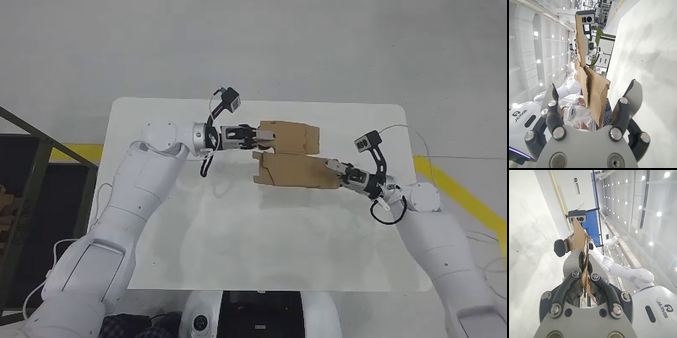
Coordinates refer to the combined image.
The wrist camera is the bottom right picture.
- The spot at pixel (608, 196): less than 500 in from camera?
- yes
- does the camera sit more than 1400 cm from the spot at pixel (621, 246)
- no
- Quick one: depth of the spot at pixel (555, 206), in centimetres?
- 204.2 cm
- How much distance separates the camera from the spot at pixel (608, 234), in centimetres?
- 728.4 cm
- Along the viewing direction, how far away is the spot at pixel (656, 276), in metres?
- 4.678 m
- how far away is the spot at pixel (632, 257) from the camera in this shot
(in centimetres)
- 588.4 cm
